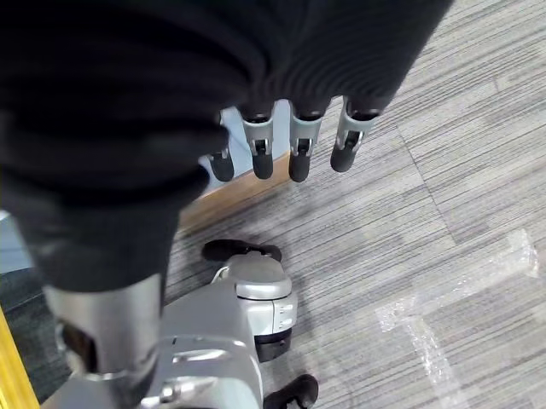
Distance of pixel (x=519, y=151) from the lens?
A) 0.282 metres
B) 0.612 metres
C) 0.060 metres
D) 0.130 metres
B) 0.612 metres
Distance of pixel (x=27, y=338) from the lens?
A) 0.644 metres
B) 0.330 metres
A) 0.644 metres
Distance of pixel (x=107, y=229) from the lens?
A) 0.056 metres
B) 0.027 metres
A) 0.056 metres
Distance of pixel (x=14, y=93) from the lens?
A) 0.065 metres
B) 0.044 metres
B) 0.044 metres
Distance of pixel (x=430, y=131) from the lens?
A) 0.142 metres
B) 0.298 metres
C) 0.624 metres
C) 0.624 metres
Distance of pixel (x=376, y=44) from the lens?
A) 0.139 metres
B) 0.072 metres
B) 0.072 metres
